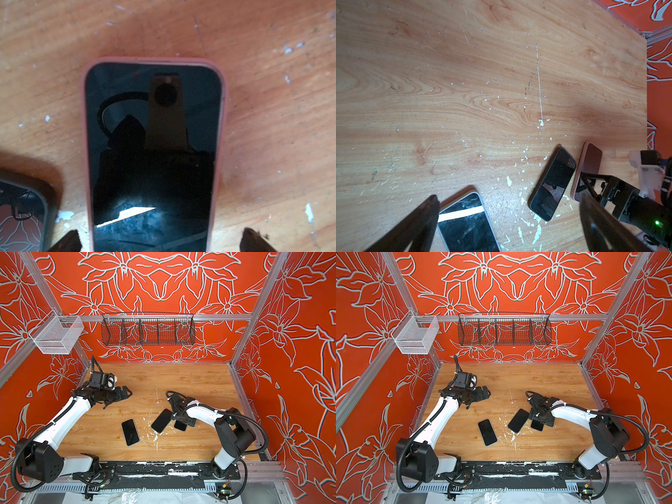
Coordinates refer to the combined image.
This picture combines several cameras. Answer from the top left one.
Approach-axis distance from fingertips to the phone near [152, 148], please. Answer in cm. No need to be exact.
That'd be 2cm.

